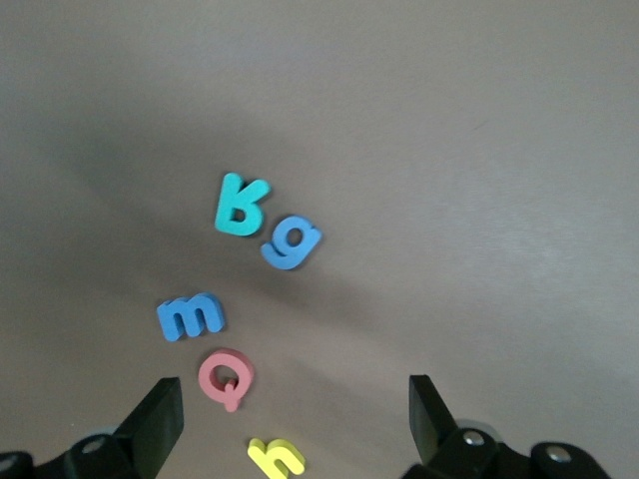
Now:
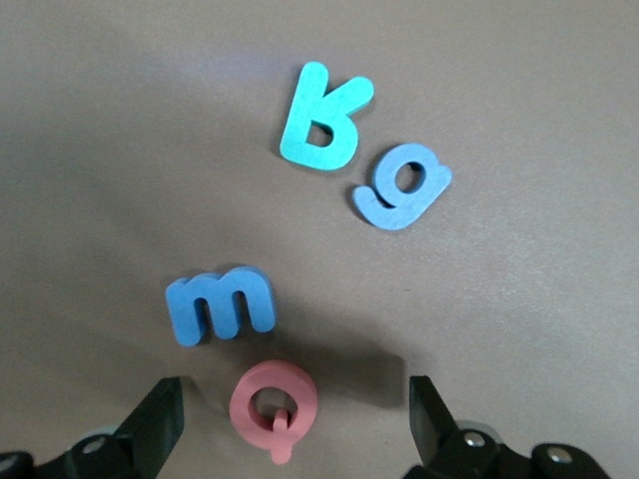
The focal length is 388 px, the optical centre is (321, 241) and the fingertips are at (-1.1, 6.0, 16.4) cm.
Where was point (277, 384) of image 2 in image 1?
[226, 363]
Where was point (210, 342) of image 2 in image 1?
[184, 339]
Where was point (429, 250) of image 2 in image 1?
[313, 280]
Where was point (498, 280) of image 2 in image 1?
[362, 297]
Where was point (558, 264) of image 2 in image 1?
[405, 286]
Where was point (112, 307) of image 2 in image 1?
[127, 319]
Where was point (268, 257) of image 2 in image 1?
[216, 286]
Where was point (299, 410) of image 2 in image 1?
[240, 378]
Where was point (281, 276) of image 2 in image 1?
[225, 297]
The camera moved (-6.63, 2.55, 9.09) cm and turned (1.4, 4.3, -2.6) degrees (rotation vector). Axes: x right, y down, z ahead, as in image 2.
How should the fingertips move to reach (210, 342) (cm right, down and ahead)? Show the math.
Same point in image 1: (184, 339)
Lens distortion: small
Without the rotation = (184, 339) rotated by (-1.4, -4.3, 2.6) degrees = (145, 345)
Parallax in x = 145 - 210 = -65 px
Pixels from centre = 145 - 321 = -176 px
Depth = (focal length × move right - pixels from centre × move ahead) / parallax = (388 × (-6.63) - (-176) × 9.09) / (-65) = (-2572.44 - (-1599.84)) / (-65) = -972.6 / (-65) = 15.0 cm
Right of the camera = (x - centre x) × depth / focal length = (210 - 321) × 15.0 / 388 = -4.3 cm
Down from the camera = (y - centre y) × depth / focal length = (342 - 241) × 15.0 / 388 = 3.9 cm
Offset = (right, down, depth) - fingertips = (-4.3, 3.9, 15.0) - (-1.1, 6.0, 16.4) = (-3.2, -2.1, -1.4) cm
If I closed now, would that point be between the fingertips? no
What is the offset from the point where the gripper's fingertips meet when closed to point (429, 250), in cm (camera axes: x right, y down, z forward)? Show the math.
Same point in image 1: (313, 280)
Lens distortion: small
Without the rotation = (313, 280) rotated by (-1.4, -4.3, 2.6) degrees = (282, 289)
Parallax in x = 282 - 429 = -147 px
Pixels from centre = 282 - 321 = -39 px
Depth = (focal length × move right - pixels from centre × move ahead) / parallax = (388 × (-6.63) - (-39) × 9.09) / (-147) = (-2572.44 - (-354.51)) / (-147) = -2217.93 / (-147) = 15.1 cm
Right of the camera = (x - centre x) × depth / focal length = (429 - 321) × 15.1 / 388 = 4.2 cm
Down from the camera = (y - centre y) × depth / focal length = (250 - 241) × 15.1 / 388 = 0.4 cm
Offset = (right, down, depth) - fingertips = (4.2, 0.4, 15.1) - (-1.1, 6.0, 16.4) = (5.3, -5.6, -1.3) cm
If I closed now, would that point be between the fingertips? no
